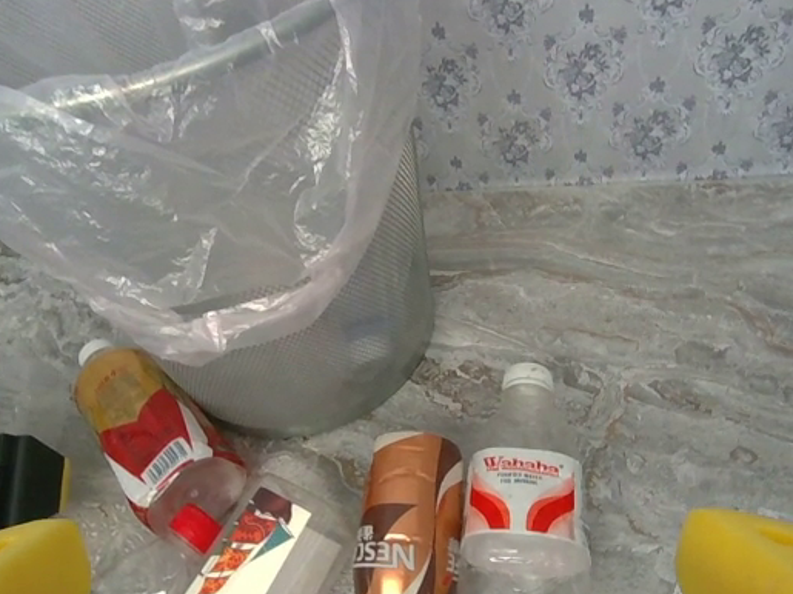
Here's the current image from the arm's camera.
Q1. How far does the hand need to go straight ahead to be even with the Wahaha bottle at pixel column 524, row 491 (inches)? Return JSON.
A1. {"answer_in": 6.7}

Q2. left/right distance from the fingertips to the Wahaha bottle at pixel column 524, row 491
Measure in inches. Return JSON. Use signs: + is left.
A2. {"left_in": -3.0}

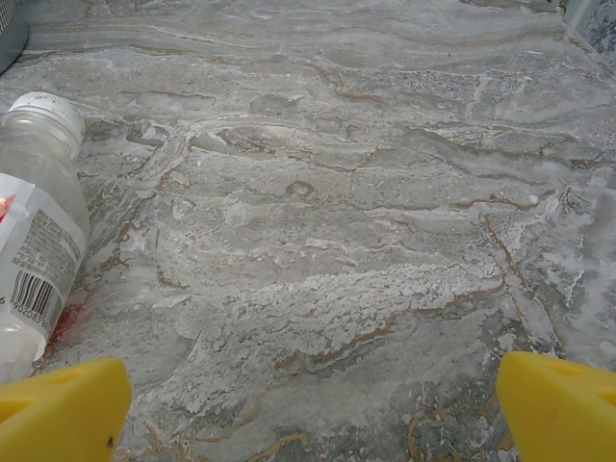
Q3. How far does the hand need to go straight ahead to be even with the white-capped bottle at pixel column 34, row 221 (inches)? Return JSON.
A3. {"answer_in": 2.0}

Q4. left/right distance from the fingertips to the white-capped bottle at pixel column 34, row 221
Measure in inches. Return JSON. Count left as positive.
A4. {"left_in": 3.9}

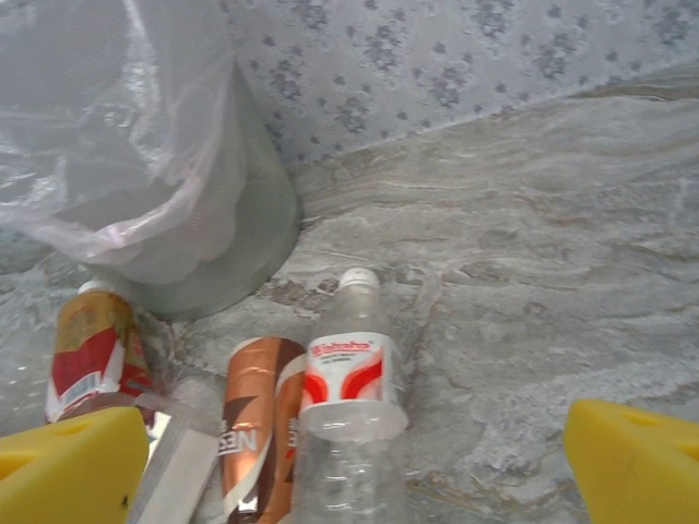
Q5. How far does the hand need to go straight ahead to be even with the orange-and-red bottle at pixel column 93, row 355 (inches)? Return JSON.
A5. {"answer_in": 8.3}

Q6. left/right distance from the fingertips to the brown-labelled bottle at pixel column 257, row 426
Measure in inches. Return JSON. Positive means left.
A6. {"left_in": 2.3}

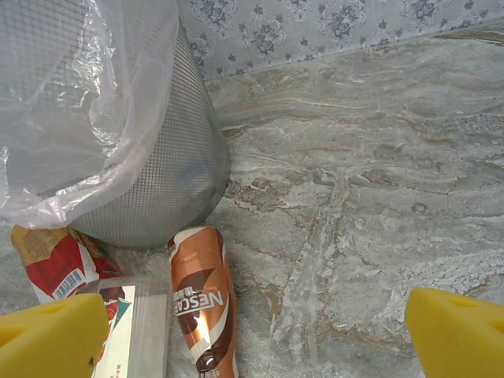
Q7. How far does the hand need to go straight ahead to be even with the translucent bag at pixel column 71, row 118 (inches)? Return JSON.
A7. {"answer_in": 3.8}

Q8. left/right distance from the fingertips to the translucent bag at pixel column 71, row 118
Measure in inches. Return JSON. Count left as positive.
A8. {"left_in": 3.9}

